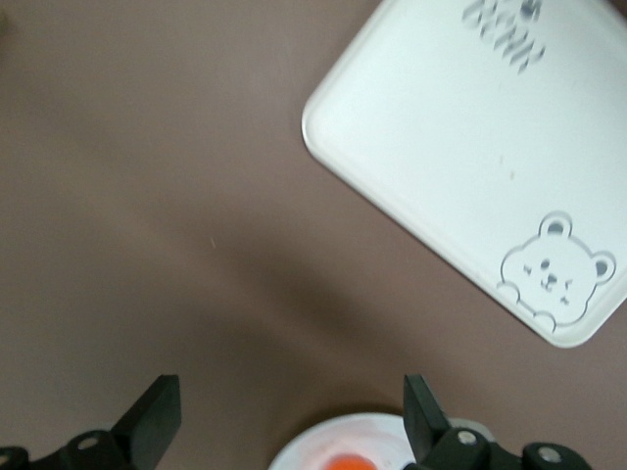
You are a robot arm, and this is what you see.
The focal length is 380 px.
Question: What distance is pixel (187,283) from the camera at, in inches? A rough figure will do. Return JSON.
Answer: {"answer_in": 15}

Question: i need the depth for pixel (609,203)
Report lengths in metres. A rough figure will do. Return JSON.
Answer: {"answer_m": 0.38}

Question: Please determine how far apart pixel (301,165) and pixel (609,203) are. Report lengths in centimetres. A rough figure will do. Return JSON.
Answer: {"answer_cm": 31}

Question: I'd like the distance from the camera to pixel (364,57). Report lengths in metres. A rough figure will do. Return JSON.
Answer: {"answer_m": 0.34}

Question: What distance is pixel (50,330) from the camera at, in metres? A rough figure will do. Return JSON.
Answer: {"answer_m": 0.38}

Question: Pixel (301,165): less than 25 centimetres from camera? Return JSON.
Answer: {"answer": false}

